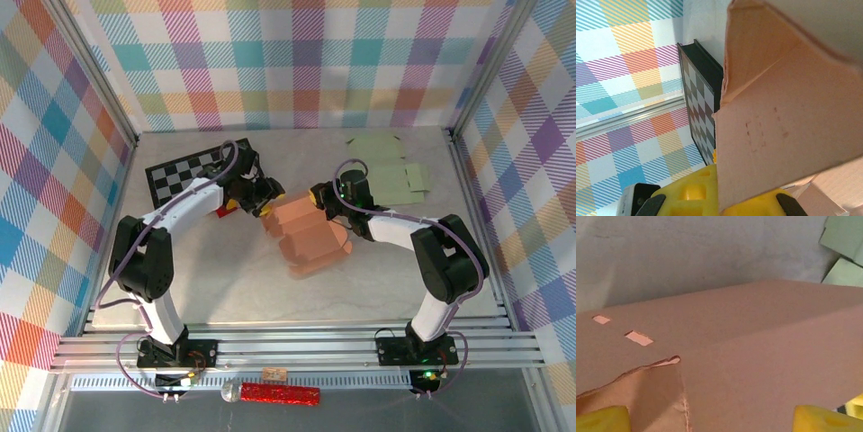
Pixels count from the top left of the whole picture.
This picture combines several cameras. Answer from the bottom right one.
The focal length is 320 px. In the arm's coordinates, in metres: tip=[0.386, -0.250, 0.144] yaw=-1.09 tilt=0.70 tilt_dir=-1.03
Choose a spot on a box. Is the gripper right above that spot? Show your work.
Box: pixel (762, 341)
Where the gripper would land: (703, 416)
Offset right in the image ≈ 0.031 m
Offset up in the image ≈ 0.012 m
Image right, in the arm's axes = (cos(yaw), sin(yaw)) = (cos(-1.09), sin(-1.09)) = (0.462, -0.887)
Image up, in the arm's axes = (-sin(yaw), cos(yaw)) = (0.887, 0.462)
Move = offset right * image right + offset up * image up = 0.031 * (0.462, -0.887) + 0.012 * (0.887, 0.462) = (0.025, -0.022) m
Goal = tip + move = (0.386, -0.250) + (0.025, -0.022) = (0.411, -0.272) m
Length of the move = sqrt(0.025^2 + (-0.022)^2) = 0.033 m
Lined up (within 0.02 m)? 0.033 >= 0.02, so no
